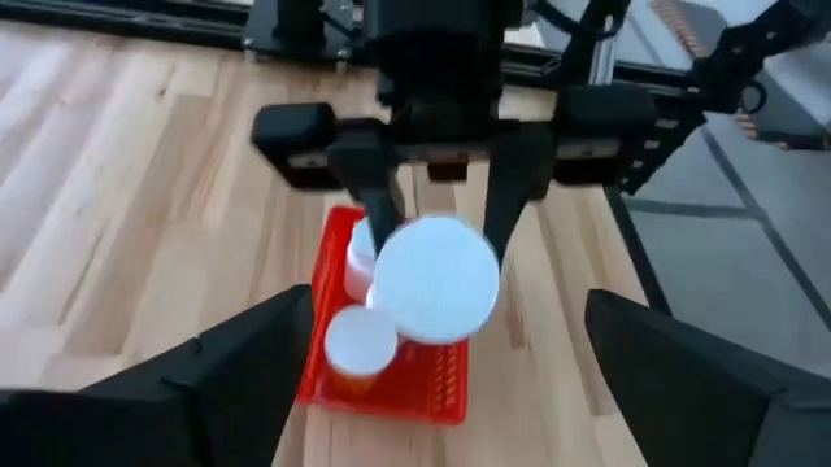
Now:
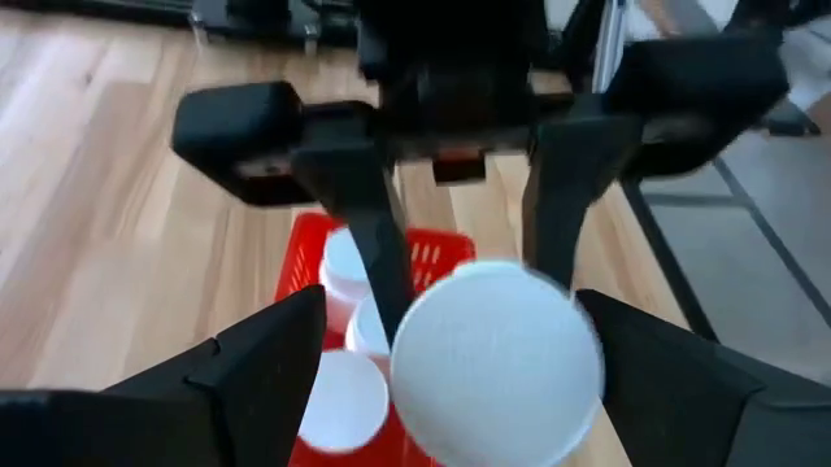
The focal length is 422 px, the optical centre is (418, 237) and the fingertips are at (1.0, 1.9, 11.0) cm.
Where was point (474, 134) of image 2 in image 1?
[452, 145]
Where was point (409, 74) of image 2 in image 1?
[408, 102]
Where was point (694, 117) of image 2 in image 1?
[614, 140]
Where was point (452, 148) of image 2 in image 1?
[438, 155]
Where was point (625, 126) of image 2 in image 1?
[548, 145]
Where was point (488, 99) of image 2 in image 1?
[460, 121]
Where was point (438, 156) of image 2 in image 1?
[430, 160]
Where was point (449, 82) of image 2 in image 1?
[433, 109]
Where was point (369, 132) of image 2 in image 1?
[379, 140]
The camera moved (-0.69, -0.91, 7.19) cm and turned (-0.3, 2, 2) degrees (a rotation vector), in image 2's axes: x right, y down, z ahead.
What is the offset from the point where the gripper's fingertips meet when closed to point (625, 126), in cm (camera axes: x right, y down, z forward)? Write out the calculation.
In image 1: (548, 145)
Lens distortion: small
With the camera's turn undone = (548, 145) rotated by (0.3, -2, -2) degrees = (529, 139)
Parallax in x = 529 - 625 = -96 px
Pixels from centre = 529 - 418 = 111 px
Depth = (focal length × move right - pixels from centre × move ahead) / parallax = (422 × (-0.69) - 111 × 7.19) / (-96) = (-291.18 - 798.09) / (-96) = -1089.27 / (-96) = 11.3 cm
Right of the camera = (x - centre x) × depth / focal length = (625 - 418) × 11.3 / 422 = 5.5 cm
Down from the camera = (y - centre y) × depth / focal length = (126 - 237) × 11.3 / 422 = -3.0 cm
From the fingertips = (right, down, depth) - fingertips = (5.5, -3.0, 11.3) - (1.0, 1.9, 11.0) = (4.5, -4.9, 0.3) cm
If I closed now, would that point be between the fingertips? no
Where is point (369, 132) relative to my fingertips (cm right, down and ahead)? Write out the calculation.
In image 1: (379, 140)
Lens distortion: small
With the camera's turn undone = (379, 140) rotated by (0.3, -2, -2) degrees = (361, 139)
Parallax in x = 361 - 369 = -8 px, too small to triangulate
Estimated depth ≈ 13.8 cm
Right of the camera = (x - centre x) × depth / focal length = (369 - 418) × 13.8 / 422 = -1.6 cm
Down from the camera = (y - centre y) × depth / focal length = (132 - 237) × 13.8 / 422 = -3.4 cm
From the fingertips = (right, down, depth) - fingertips = (-1.6, -3.4, 13.8) - (1.0, 1.9, 11.0) = (-2.6, -5.3, 2.8) cm
If I closed now, would that point be between the fingertips? no
